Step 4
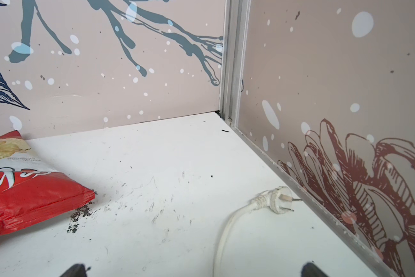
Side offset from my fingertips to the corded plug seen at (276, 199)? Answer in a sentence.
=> The sideways correction needed to align the end effector with the corded plug seen at (276, 199) is 10.7 centimetres to the right.
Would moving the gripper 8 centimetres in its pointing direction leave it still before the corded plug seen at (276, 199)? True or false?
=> true
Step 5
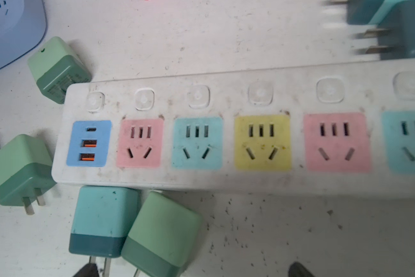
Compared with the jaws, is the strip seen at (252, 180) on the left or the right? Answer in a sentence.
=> With respect to the fingers, the strip seen at (252, 180) is located on the right.
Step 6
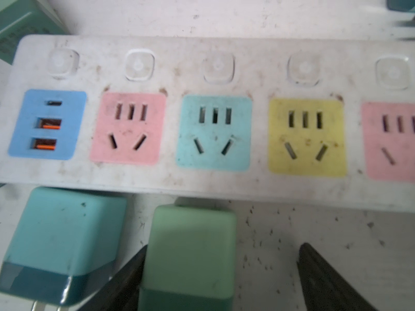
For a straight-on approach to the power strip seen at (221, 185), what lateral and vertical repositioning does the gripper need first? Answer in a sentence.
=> Aligning the claw with the power strip seen at (221, 185) in the end effector's frame takes 0.1 centimetres to the left and 4.0 centimetres up.
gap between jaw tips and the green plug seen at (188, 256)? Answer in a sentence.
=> The Euclidean distance from the gripper fingertips to the green plug seen at (188, 256) is 2.6 centimetres.
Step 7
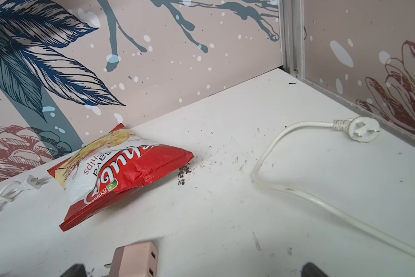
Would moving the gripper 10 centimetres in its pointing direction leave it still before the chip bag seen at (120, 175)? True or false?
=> true
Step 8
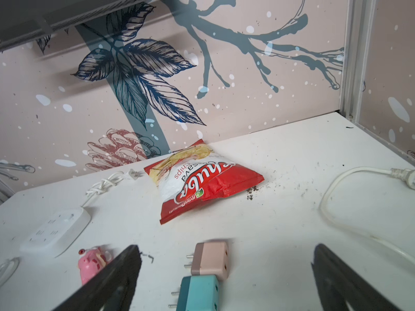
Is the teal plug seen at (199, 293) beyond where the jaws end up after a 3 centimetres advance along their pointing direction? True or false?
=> true
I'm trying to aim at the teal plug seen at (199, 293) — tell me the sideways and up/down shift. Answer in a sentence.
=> In its own frame, the gripper should go toward the teal plug seen at (199, 293) by 3.1 centimetres to the left and 14.8 centimetres down.
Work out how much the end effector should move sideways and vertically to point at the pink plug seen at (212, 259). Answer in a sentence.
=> Aiming the tool tip at the pink plug seen at (212, 259) without moving forward requires 1.7 centimetres to the left and 14.1 centimetres down.
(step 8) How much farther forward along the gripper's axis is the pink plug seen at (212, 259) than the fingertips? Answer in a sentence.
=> Only counting the approach direction, the pink plug seen at (212, 259) is forward of the fingertip plane by 8.9 centimetres.
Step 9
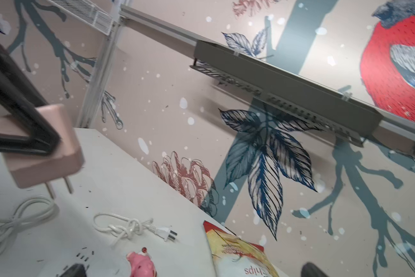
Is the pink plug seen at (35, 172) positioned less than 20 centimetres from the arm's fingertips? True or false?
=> true
